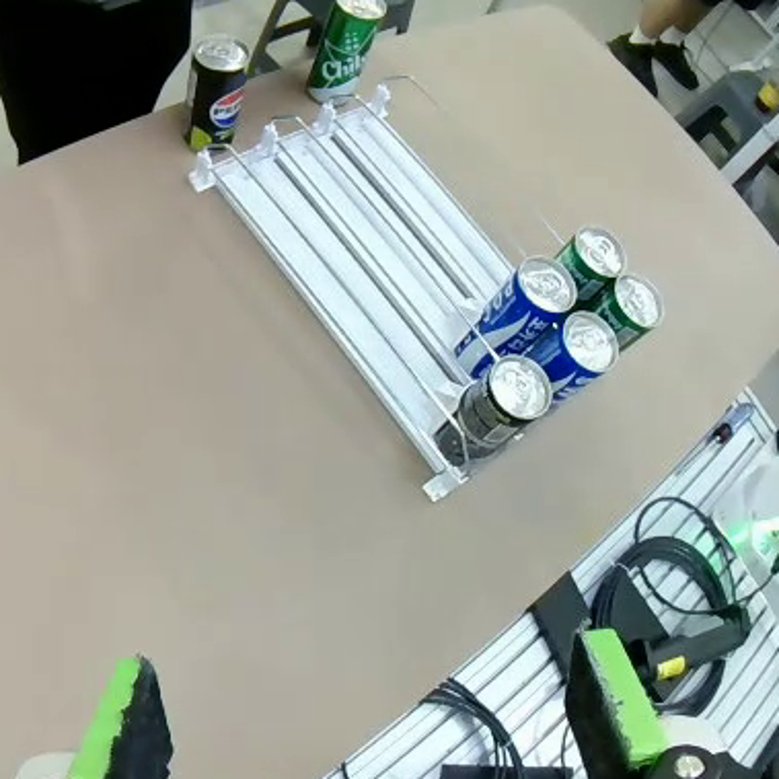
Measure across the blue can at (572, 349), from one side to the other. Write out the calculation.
Real size: about 4.7 cm
Opposite edges: (558, 328), (593, 379)
Apparent size = sqrt((593 - 558)^2 + (379 - 328)^2) = 62 px
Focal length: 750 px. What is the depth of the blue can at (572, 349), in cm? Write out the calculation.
Distance = focal length * real size / apparent size = 750 * 4.7 / 62 = 56.9 cm
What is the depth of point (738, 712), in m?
0.785
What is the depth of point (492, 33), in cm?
87.9
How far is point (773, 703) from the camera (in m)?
0.801
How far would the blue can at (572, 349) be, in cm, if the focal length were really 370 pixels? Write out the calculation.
Distance = focal length * real size / apparent size = 370 * 4.7 / 62 = 28.0 cm
